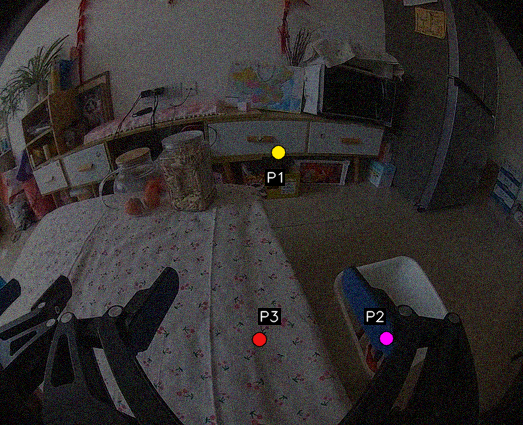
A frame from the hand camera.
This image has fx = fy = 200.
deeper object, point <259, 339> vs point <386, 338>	point <259, 339>
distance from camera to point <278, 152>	37.8 inches
